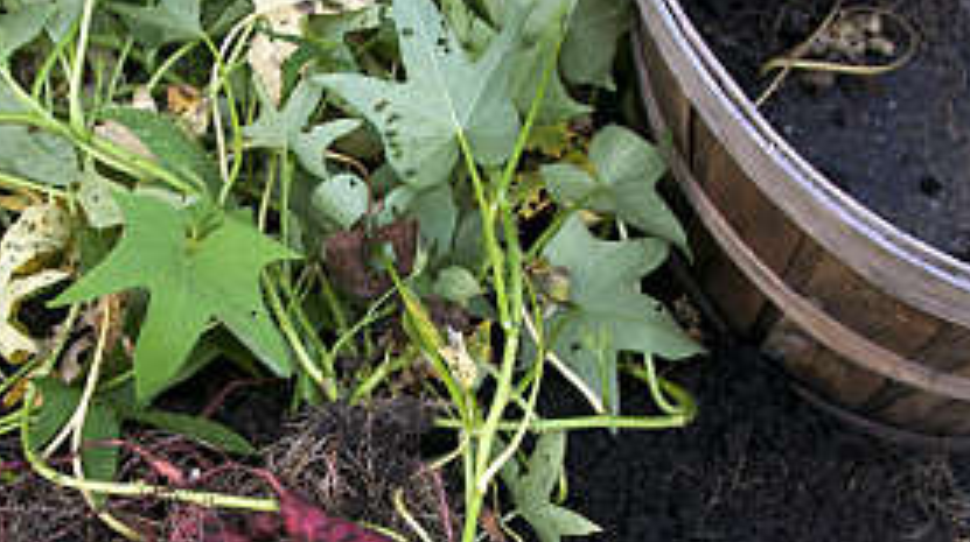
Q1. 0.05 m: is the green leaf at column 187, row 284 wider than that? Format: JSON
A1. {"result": true}

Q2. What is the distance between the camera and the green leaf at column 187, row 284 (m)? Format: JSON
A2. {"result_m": 0.699}

